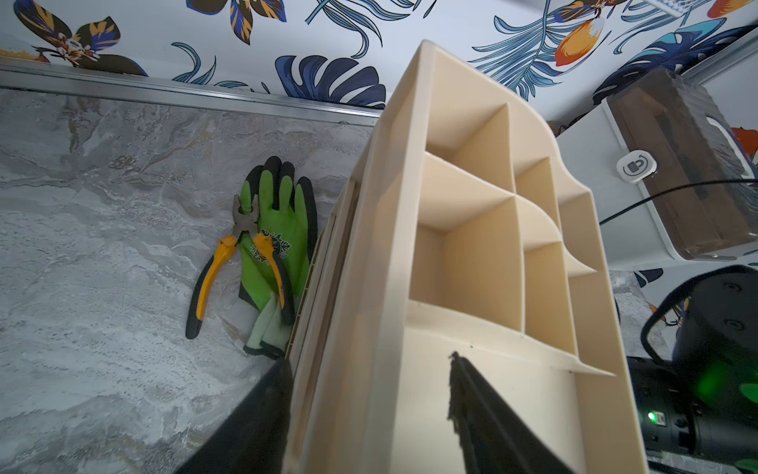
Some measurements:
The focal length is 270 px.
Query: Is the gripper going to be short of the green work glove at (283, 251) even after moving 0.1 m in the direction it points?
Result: Yes.
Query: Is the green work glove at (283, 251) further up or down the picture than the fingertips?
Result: Up.
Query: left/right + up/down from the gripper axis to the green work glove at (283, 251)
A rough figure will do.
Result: Left 11 cm, down 9 cm.
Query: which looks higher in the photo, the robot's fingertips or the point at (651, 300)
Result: The point at (651, 300).
